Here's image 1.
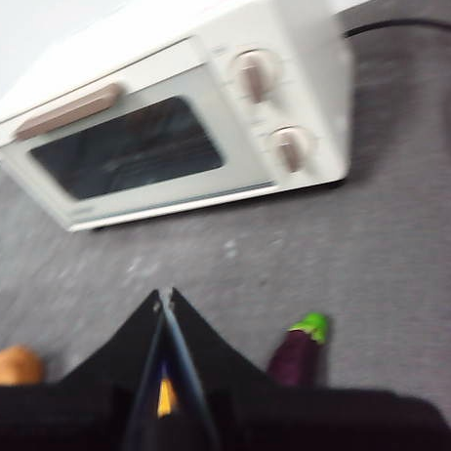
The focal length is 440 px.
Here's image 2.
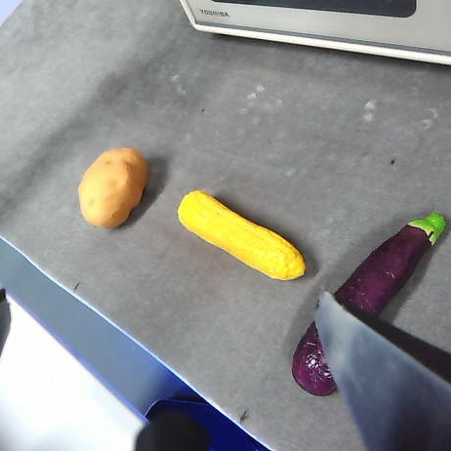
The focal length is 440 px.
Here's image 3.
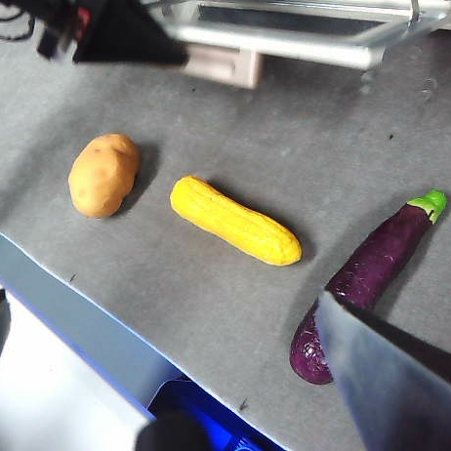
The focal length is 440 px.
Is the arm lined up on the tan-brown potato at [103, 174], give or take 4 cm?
No

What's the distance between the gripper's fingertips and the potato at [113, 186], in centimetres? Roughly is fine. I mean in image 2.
32 cm

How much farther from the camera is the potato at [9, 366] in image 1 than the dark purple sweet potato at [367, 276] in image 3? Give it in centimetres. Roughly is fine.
12 cm

